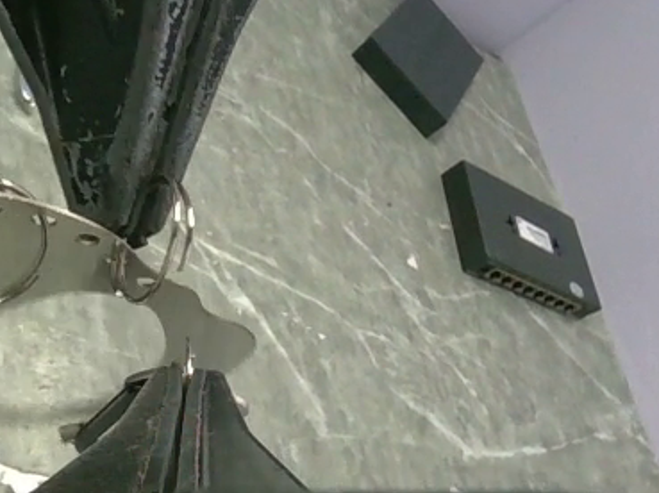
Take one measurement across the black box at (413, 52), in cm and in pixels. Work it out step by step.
Physical span ≈ 9.8 cm
Endpoints: (385, 22), (459, 102)
Span in the image = √((459 - 385)² + (102 - 22)²) = 109 px
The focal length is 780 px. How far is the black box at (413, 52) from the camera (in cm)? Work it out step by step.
Depth = focal length · physical span / span in the image = 780 · 9.8 / 109 = 70.1 cm
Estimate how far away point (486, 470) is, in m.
0.523
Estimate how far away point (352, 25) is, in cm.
70.2
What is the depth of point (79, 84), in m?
0.136
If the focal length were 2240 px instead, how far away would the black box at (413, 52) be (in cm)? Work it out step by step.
Depth = focal length · physical span / span in the image = 2240 · 9.8 / 109 = 201.4 cm
